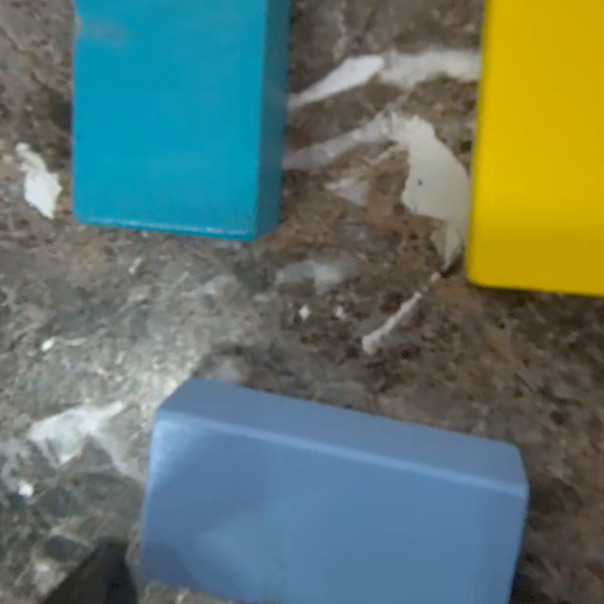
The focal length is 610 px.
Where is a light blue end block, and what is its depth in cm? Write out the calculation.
Position in the image: (346, 518)
Endpoints: (148, 475), (517, 556)
Size in pixels = √((517 − 148)² + (556 − 475)²) = 378 px
Actual size ≈ 5.9 cm
Depth = focal length × actual size ÷ size in pixels = 610 × 5.9 ÷ 378 = 9.5 cm
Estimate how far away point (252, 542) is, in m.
0.10
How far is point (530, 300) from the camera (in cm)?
10.5
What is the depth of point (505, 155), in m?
0.09
